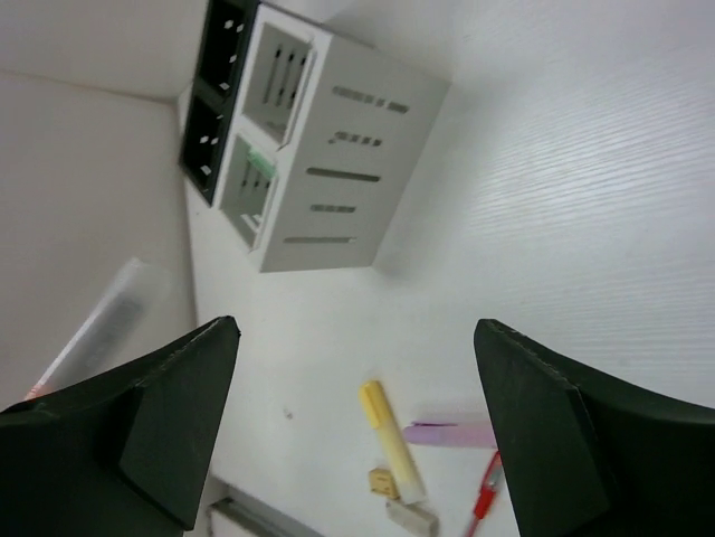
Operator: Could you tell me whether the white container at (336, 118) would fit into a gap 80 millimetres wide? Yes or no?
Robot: No.
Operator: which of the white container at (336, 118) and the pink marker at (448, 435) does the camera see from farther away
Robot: The pink marker.
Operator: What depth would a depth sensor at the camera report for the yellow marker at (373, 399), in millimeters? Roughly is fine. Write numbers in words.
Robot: Four hundred thirty-two millimetres.
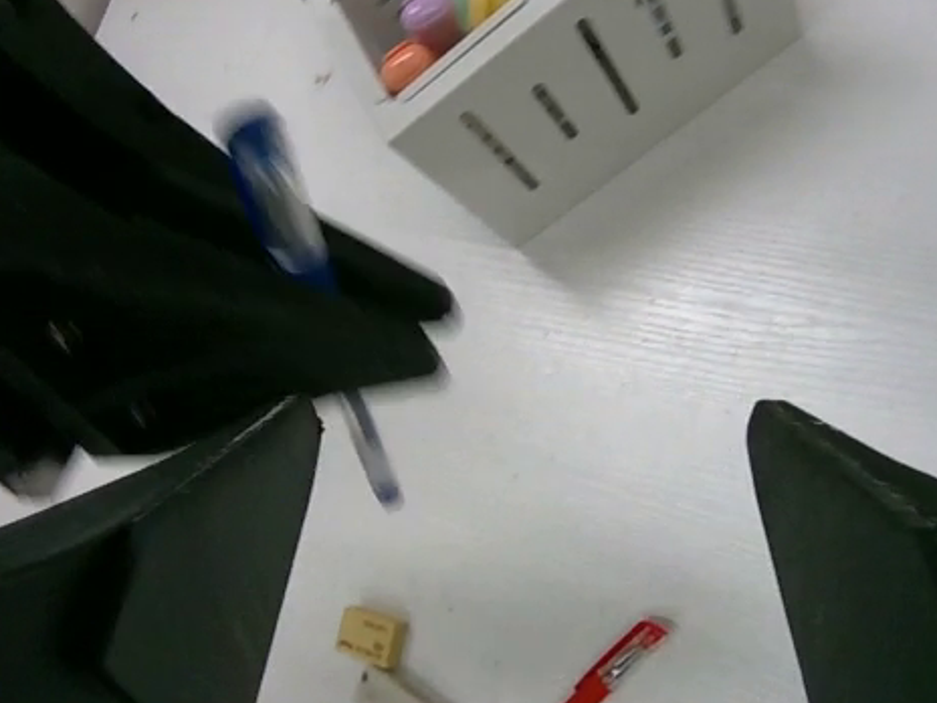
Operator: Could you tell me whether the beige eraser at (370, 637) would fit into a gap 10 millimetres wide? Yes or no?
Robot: No.
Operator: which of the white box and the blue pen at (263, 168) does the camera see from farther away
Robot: The white box.
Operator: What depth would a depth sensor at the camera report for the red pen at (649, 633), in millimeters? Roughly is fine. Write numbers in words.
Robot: Three hundred forty-five millimetres.
